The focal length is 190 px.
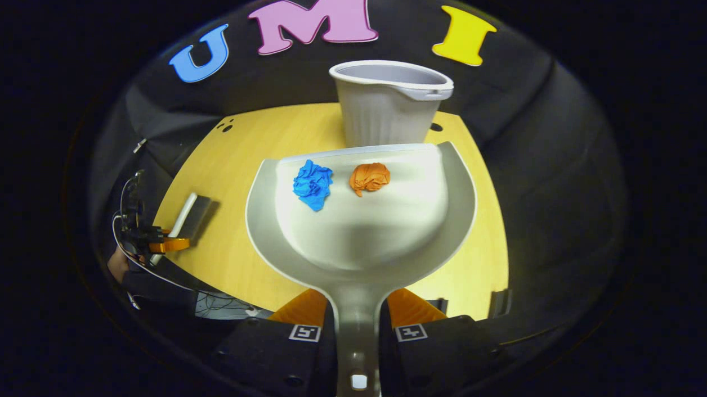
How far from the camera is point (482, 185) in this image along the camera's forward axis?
0.746ft

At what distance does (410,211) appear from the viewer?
148mm

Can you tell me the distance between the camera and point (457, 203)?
133 mm

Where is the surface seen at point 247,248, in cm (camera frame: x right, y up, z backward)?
(-14.5, -7.7, -20.6)

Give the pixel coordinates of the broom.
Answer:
(186, 215)

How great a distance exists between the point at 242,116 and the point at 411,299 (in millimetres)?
610

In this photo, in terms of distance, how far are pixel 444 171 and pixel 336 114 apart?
294 mm

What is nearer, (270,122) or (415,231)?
(415,231)

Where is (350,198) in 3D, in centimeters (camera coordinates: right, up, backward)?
(-0.3, 0.0, -16.0)

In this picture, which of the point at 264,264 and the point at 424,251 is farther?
the point at 264,264

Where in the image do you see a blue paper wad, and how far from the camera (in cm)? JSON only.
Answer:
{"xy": [313, 183], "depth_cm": 16.5}

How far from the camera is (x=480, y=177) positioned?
0.770 feet

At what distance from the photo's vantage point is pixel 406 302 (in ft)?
0.30

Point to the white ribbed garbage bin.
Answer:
(388, 105)

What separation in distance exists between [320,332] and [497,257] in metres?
0.23

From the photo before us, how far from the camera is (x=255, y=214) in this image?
0.14 meters

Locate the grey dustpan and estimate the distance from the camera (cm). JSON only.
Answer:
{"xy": [361, 238], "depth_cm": 14.8}

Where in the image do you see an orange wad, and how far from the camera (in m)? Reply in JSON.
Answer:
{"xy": [370, 177], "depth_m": 0.154}

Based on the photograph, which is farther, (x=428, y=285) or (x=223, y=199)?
(x=223, y=199)

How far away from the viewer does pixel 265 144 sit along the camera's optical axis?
31.7 centimetres

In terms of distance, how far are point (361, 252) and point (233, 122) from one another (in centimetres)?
55.0

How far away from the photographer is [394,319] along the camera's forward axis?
75mm
